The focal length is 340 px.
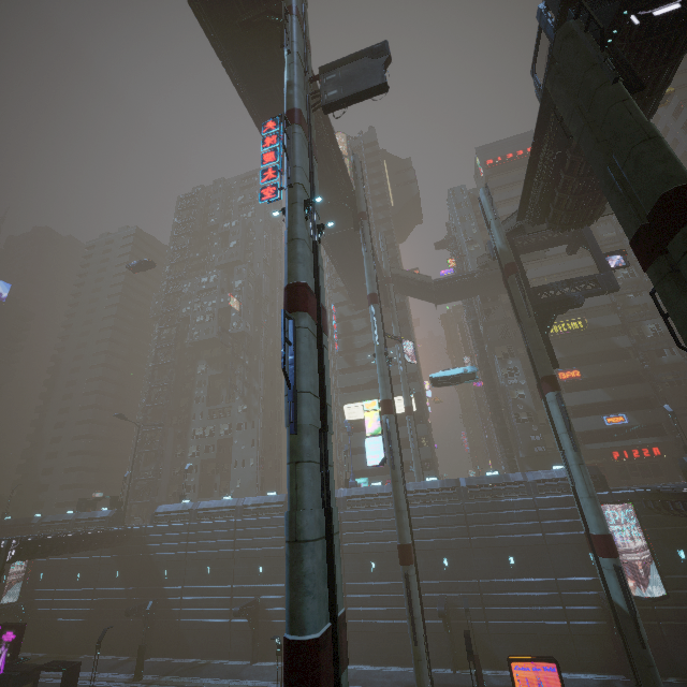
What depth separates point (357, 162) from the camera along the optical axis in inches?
1374

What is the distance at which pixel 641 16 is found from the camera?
1298cm

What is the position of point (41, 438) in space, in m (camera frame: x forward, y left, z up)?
(70.50, 62.02, -19.50)

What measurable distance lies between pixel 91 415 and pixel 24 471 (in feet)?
56.4

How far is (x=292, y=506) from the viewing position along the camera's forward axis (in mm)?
8383

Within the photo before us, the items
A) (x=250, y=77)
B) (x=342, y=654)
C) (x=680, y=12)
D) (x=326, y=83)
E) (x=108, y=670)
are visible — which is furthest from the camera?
(x=108, y=670)

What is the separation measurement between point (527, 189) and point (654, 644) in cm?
3369

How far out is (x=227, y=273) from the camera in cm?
7438

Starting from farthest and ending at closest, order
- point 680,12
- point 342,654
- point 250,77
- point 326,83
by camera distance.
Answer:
point 250,77
point 326,83
point 680,12
point 342,654

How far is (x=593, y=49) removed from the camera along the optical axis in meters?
10.8

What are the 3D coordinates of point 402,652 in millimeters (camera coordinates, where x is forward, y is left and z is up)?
(29109, -4958, -26153)

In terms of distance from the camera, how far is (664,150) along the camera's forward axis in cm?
898

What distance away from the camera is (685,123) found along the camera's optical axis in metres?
50.2

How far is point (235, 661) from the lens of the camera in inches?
1267

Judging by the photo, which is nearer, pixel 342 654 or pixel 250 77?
pixel 342 654

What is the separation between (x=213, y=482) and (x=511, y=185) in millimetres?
68862

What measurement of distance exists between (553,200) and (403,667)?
3759cm

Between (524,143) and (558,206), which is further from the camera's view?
(524,143)

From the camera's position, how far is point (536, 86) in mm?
18391

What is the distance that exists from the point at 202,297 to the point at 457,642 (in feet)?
211

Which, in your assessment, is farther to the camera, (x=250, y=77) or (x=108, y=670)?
(x=108, y=670)

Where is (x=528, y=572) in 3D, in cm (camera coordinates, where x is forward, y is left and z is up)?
(2864, -1544, -1911)

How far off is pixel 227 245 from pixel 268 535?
63183mm
